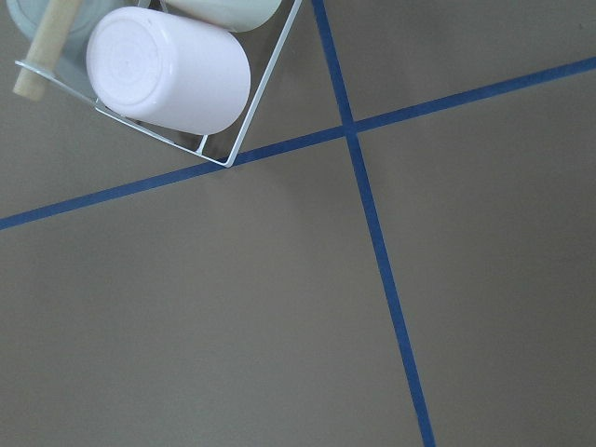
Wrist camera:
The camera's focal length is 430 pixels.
Question: Taking depth into account, what's the distance between pixel (250, 384) and pixel (301, 118) in cm? Round it.
Answer: 24 cm.

Question: Give the depth of pixel (301, 118) relative to the camera. I need it in cm. Round it.
Answer: 38 cm.

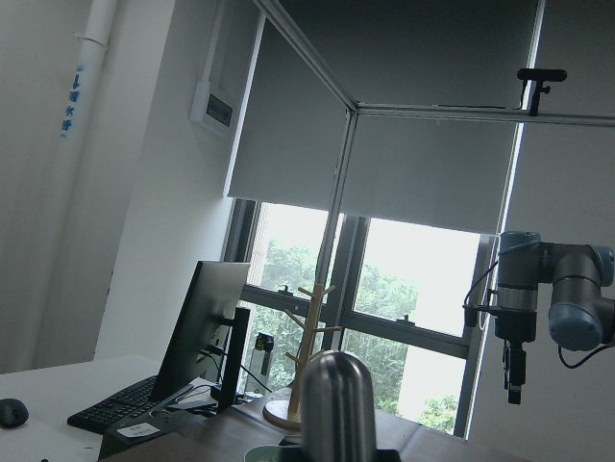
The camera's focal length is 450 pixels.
Question: Taking depth into account, what's the distance between pixel (61, 49) and pixel (81, 97) in cm? Round it.
Answer: 36 cm.

Question: Give the depth of pixel (332, 223) relative to the camera. I need it in cm. Round it.
Answer: 149 cm.

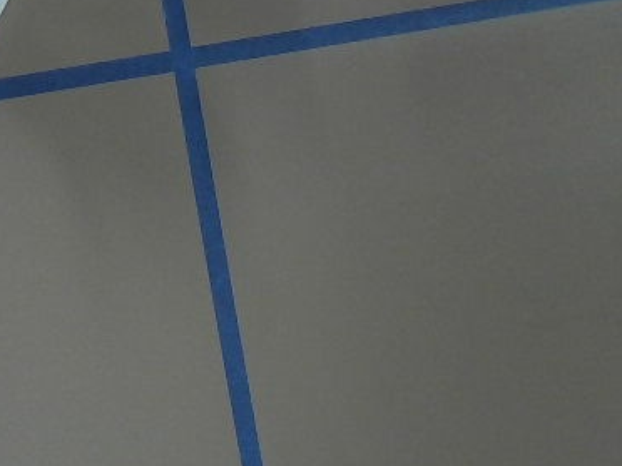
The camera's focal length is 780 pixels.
Question: Taking depth into account, what's the distance between pixel (189, 286) and pixel (236, 9) in cm? Round it.
Answer: 13 cm.

Question: Give the depth of pixel (189, 286) relative to the camera. I need it in cm. Round it.
Answer: 36 cm.

